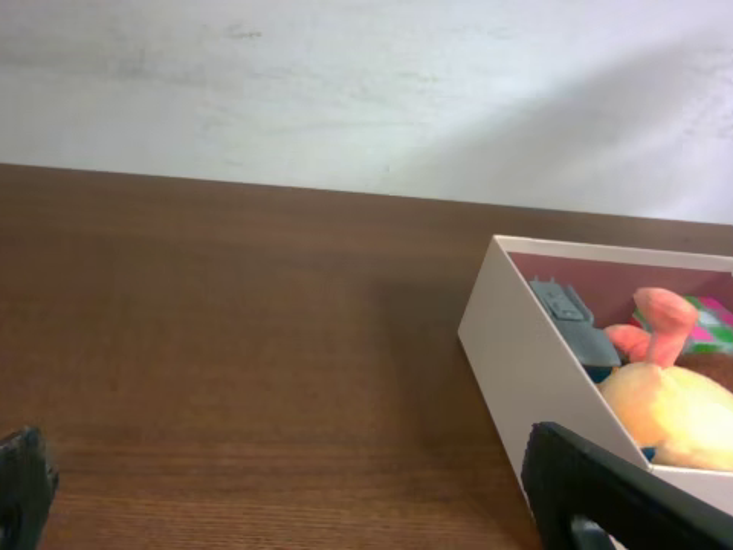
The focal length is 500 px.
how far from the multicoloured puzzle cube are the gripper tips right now About 38.3 centimetres straight-line.
